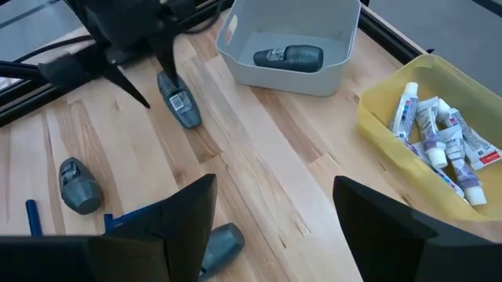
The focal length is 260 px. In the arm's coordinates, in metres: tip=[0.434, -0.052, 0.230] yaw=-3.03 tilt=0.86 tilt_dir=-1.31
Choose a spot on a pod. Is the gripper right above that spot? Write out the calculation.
Pod: pixel (179, 100)
Where the gripper would land: (292, 246)
Offset right in the picture ≈ -0.161 m
Offset up in the picture ≈ 0.215 m
Picture right, in the arm's axes = (cos(yaw), sin(yaw)) = (cos(-3.03), sin(-3.03)) = (-0.994, -0.111)
Picture up, in the arm's axes = (-sin(yaw), cos(yaw)) = (0.111, -0.994)
Move = offset right * picture right + offset up * picture up = -0.161 * (-0.994, -0.111) + 0.215 * (0.111, -0.994) = (0.184, -0.196) m
New position = tip + move = (0.434, -0.052) + (0.184, -0.196) = (0.618, -0.248) m
Distance to move = sqrt(0.184^2 + (-0.196)^2) = 0.269 m
Lined up (within 0.02 m)? 0.269 >= 0.02, so no
